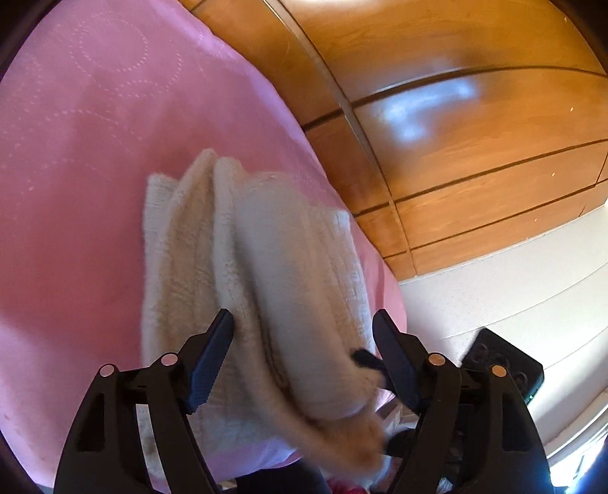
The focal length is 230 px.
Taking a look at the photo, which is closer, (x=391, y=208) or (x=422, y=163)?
(x=422, y=163)

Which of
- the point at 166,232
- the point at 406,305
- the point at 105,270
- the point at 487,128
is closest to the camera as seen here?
the point at 105,270

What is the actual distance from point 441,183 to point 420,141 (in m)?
0.20

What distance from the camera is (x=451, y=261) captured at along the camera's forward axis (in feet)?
3.65

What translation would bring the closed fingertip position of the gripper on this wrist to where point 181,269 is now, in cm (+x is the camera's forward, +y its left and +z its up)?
(1.3, 8.3, 2.3)

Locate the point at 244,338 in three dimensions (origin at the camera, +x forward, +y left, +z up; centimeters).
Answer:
(12.8, 3.5, -5.0)

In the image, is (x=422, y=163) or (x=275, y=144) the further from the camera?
(x=422, y=163)

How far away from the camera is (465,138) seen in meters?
0.48

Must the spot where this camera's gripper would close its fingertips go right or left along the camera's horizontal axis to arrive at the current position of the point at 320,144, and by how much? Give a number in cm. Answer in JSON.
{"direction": "right", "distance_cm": 4.1}

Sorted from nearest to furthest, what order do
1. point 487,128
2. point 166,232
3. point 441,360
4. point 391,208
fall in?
point 441,360, point 166,232, point 487,128, point 391,208

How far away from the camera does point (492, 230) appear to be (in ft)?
2.79

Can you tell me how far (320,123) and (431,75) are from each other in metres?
0.29

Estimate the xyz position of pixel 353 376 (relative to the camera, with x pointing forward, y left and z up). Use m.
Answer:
(0.120, -0.028, -0.071)

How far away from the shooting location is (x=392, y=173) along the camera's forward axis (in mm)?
625

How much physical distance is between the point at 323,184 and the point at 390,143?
217mm

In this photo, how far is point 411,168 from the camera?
60.1 centimetres

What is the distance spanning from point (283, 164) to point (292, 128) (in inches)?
5.41

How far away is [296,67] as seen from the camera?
368mm

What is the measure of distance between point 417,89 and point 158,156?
529mm

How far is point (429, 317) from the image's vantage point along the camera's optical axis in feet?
3.91

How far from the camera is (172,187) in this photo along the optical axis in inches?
6.43

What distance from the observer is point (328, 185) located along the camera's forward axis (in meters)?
0.57

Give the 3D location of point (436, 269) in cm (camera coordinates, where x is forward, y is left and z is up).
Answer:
(118.2, -74.4, -9.3)

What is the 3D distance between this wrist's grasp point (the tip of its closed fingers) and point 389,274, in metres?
0.94

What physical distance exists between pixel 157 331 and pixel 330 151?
0.57 metres

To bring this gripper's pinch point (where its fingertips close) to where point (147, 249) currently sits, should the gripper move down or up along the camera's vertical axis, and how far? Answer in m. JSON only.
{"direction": "up", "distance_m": 0.037}

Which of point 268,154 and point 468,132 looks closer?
point 268,154
